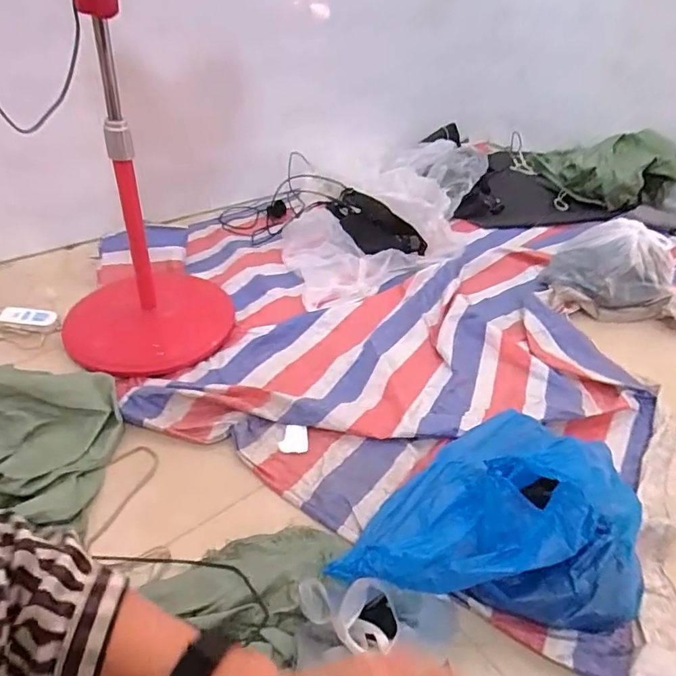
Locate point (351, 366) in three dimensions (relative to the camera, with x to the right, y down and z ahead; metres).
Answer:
(0.030, 0.066, 1.152)

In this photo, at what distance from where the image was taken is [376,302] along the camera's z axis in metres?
1.335

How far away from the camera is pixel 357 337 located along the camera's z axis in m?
1.235

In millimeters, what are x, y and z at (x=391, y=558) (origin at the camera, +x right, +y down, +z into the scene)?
(72, 297, 673)

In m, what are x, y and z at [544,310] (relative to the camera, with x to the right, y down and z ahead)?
(0.562, -0.074, 1.354)

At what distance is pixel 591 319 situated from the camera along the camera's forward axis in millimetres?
1352

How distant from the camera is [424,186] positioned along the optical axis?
1658 mm

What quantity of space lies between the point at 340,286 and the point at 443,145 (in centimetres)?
113.9

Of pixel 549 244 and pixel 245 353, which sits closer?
pixel 245 353

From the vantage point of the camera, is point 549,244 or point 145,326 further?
point 549,244

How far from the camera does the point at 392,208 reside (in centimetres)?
160.2

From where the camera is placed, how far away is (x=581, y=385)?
1.136m

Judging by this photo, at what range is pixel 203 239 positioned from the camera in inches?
66.17

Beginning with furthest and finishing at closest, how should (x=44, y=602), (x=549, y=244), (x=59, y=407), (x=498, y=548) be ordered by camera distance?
1. (x=549, y=244)
2. (x=59, y=407)
3. (x=498, y=548)
4. (x=44, y=602)

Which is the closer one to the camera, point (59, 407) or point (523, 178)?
point (59, 407)

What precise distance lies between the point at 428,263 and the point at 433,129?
4.078 ft

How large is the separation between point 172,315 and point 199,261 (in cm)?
33.2

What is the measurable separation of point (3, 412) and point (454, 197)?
1532 millimetres

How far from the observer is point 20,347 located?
121.7cm

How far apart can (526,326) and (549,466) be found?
2.215ft

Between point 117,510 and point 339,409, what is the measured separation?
444 mm

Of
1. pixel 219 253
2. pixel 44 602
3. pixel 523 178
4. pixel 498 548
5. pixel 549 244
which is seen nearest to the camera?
pixel 44 602

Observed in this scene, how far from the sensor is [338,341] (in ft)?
4.025
